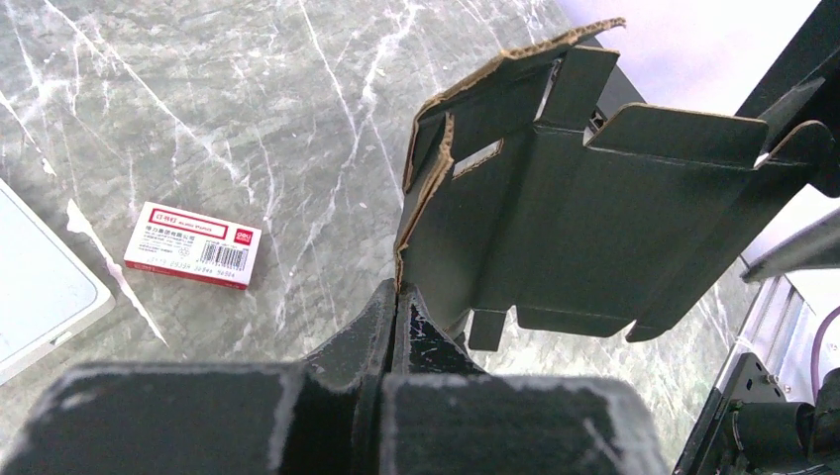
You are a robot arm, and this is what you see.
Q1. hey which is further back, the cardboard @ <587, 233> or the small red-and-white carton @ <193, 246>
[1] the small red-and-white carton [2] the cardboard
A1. 1

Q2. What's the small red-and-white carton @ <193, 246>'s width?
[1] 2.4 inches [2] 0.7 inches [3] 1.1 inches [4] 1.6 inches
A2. 4

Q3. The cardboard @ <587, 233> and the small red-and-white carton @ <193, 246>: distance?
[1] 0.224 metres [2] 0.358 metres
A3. 1

